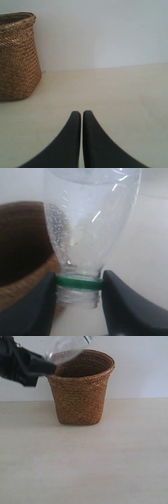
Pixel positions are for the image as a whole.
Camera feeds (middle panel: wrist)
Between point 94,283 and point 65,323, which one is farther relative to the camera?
point 65,323

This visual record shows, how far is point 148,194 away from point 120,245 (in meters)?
0.27

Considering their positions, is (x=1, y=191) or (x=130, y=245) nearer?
(x=1, y=191)

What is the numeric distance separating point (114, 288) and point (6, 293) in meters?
0.22

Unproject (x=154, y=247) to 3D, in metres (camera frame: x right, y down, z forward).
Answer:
(0.215, -0.015, 0.537)

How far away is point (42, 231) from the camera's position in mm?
433

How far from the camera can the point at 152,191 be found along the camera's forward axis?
2.216 ft

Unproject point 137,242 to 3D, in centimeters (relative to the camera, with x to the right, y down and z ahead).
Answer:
(17.1, -3.0, 55.4)

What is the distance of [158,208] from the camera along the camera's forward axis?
0.62 m

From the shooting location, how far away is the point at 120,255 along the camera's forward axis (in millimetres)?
539

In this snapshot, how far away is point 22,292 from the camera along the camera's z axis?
0.903 feet

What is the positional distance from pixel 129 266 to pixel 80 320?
0.20 m

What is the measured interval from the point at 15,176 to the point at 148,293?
449 mm

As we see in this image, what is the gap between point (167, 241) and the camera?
542mm

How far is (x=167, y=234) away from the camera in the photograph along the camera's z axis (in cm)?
55.6

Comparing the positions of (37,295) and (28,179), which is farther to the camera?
(28,179)

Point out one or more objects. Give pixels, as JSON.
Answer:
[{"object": "bottle", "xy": [90, 220]}]

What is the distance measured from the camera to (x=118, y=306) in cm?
9.0
